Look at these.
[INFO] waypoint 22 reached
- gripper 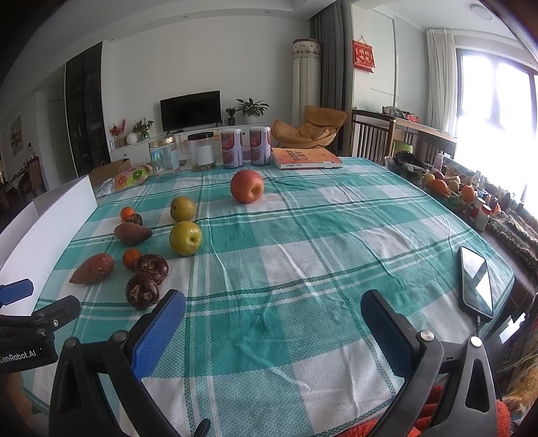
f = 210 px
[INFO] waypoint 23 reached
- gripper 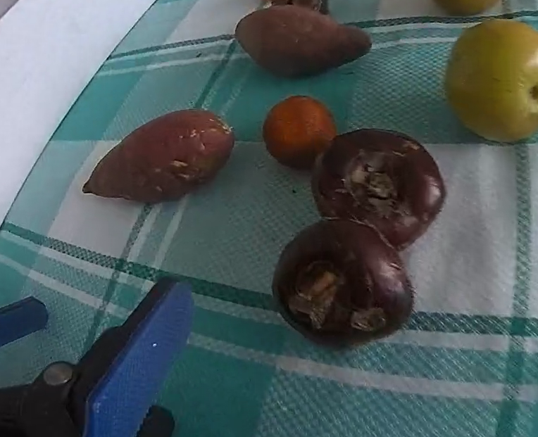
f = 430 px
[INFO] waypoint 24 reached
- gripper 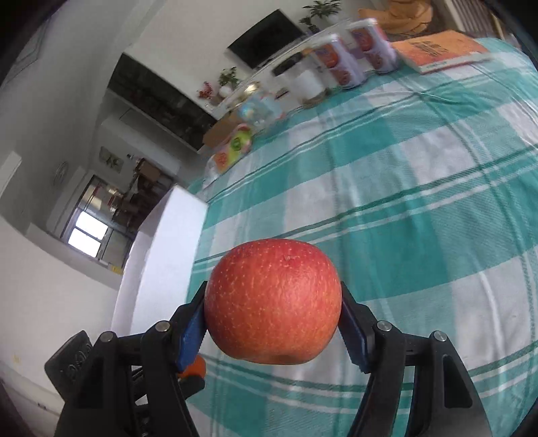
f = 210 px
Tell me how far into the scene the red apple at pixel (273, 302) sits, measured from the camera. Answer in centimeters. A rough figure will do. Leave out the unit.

7

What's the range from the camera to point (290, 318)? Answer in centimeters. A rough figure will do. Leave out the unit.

7

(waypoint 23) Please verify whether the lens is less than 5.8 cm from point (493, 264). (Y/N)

N

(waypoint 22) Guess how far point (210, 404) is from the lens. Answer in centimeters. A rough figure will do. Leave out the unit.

12

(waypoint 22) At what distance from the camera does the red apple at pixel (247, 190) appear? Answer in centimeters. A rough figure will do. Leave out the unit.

39

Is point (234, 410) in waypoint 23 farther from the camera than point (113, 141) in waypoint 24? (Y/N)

N

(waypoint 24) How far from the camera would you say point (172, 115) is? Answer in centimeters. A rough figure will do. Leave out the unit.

270

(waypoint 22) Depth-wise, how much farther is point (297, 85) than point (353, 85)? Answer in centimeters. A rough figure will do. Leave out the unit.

43

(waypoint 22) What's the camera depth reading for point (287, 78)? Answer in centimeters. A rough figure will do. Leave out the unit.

241

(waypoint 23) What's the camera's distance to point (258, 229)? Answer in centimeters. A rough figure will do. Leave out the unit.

19

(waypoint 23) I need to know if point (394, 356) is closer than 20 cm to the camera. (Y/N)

Y

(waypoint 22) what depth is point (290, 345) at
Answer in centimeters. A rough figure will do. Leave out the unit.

18

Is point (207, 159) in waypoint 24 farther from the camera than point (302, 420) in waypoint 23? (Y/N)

Y

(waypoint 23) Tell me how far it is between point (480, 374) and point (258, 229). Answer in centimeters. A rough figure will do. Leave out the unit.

11

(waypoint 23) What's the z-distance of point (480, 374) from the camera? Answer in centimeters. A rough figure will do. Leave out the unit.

12

